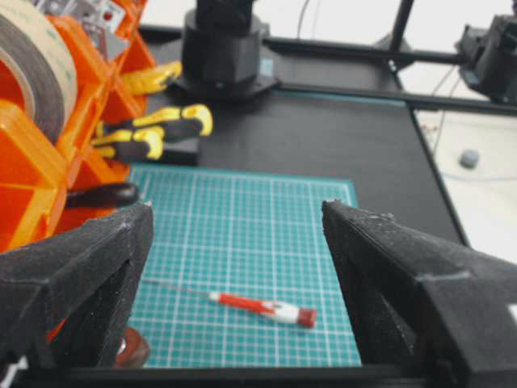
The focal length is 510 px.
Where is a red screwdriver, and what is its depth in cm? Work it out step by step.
Location: (280, 311)
Endpoints: (145, 278), (315, 320)
Apparent size = √((315 - 145)² + (320 - 278)²) = 175 px
Physical size ≈ 18.0 cm
Depth = focal length × physical size / apparent size = 510 × 18.0 / 175 = 52.5 cm
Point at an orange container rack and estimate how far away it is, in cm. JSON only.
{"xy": [40, 170], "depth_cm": 24.6}
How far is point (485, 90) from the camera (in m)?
1.026
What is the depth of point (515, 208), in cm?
299.6
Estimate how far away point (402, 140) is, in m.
0.819
